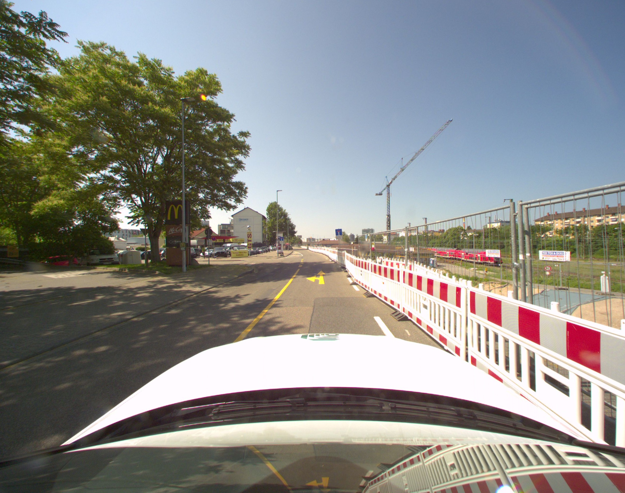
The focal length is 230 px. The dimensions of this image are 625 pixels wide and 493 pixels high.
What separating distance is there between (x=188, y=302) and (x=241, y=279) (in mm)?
5101

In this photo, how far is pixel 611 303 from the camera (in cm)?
1234

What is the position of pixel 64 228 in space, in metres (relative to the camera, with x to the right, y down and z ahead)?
(-20.15, -1.29, 18.65)

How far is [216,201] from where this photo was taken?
1783cm

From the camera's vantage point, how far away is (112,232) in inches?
838

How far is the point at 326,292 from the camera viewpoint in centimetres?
783

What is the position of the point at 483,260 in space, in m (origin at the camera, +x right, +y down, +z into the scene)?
(51.29, 4.62, 71.88)

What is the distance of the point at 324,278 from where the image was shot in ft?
36.5

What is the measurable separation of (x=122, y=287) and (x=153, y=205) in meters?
7.40

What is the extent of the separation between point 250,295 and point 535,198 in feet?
24.0

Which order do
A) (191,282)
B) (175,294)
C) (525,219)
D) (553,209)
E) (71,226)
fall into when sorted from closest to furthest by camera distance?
(553,209)
(525,219)
(175,294)
(191,282)
(71,226)

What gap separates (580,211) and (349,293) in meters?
5.90

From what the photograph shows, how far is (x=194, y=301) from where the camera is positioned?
7.18 metres

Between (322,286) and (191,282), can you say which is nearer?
(322,286)

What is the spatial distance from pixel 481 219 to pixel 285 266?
16317mm

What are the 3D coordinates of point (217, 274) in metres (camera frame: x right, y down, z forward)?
(-5.52, 1.62, 12.93)

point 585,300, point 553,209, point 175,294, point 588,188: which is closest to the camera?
point 588,188

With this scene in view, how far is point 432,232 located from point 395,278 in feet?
4.22

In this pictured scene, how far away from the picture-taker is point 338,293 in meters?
7.50

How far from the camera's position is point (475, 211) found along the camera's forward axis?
3225mm

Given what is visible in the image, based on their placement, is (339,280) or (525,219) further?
(339,280)

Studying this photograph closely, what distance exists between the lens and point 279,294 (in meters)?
7.84
